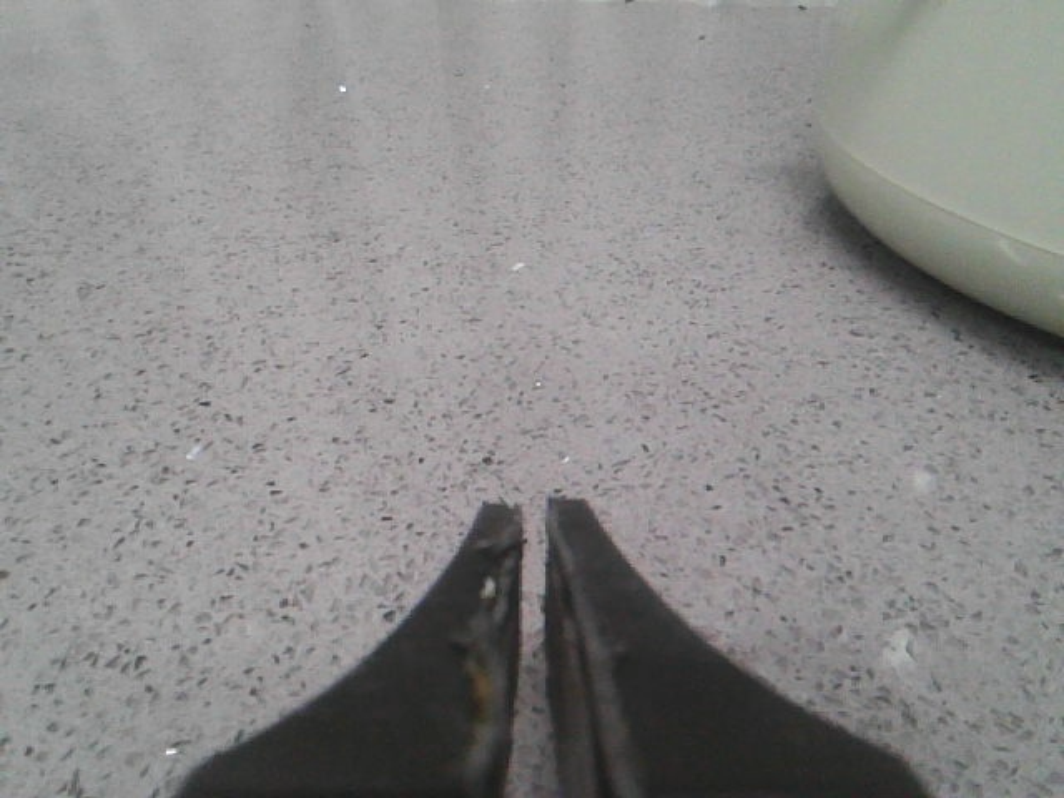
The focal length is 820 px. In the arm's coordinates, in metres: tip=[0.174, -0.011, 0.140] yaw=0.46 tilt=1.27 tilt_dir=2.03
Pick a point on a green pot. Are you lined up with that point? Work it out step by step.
Green pot: pixel (958, 150)
Spot straight below the gripper: (522, 739)
Gap right in the image ≈ 0.114 m
Gap up in the image ≈ 0.137 m
Image right, in the arm's axes = (cos(yaw), sin(yaw)) = (cos(0.46), sin(0.46)) = (0.896, 0.444)
Image up, in the arm's axes = (-sin(yaw), cos(yaw)) = (-0.444, 0.896)
Move = gap right × image right + gap up × image up = 0.114 × (0.896, 0.444) + 0.137 × (-0.444, 0.896) = (0.041, 0.173) m
Goal = tip + move = (0.174, -0.011) + (0.041, 0.173) = (0.215, 0.162) m
Length of the move = √(0.041² + 0.173²) = 0.178 m
Lined up (within 0.02 m)? 0.178 ≥ 0.02, so no
